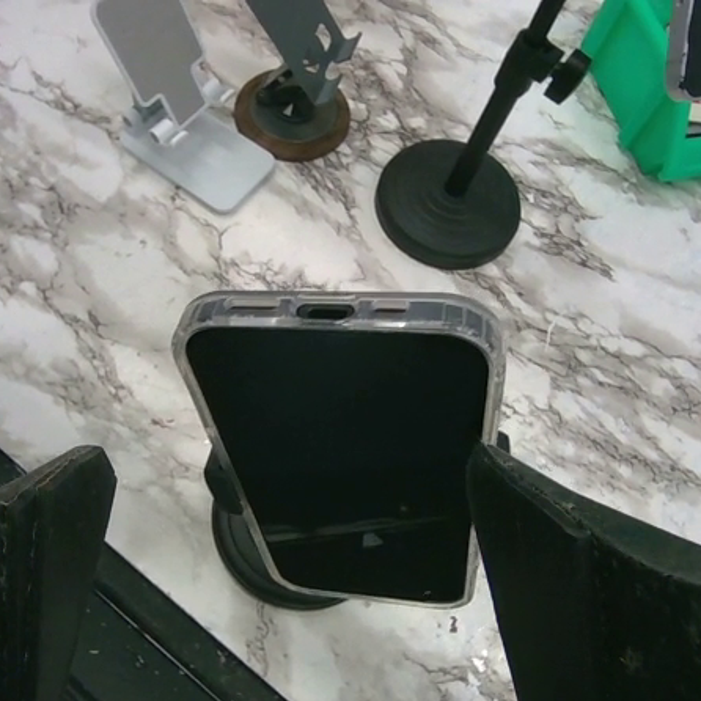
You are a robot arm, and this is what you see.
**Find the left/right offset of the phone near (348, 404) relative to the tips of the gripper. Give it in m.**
0.015 m right

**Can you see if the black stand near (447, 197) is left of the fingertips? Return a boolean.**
false

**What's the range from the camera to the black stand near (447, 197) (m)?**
approx. 0.457 m

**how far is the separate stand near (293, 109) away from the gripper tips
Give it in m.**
approx. 0.412 m

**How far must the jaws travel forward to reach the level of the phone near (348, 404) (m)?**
approx. 0.012 m

